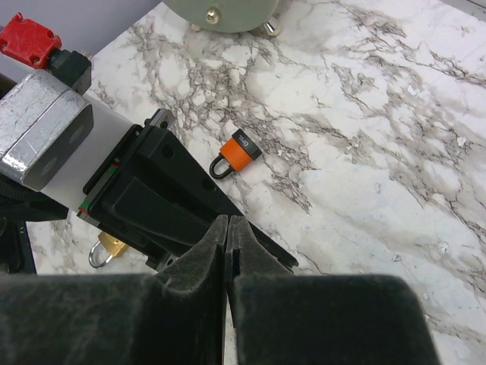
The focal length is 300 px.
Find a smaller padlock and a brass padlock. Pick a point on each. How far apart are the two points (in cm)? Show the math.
Smaller padlock: pixel (240, 150), depth ≈ 39.0 cm
Brass padlock: pixel (115, 247), depth ≈ 40.5 cm
Gap across the image ≈ 21.4 cm
Depth gap = 40.5 - 39.0 = 1.5 cm
Straight-line distance = √(gap across the image² + depth gap²) = √(21.4² + 1.5²) = 21.5 cm
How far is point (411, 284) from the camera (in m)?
0.29
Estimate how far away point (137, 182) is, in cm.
15.5
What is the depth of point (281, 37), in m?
0.47
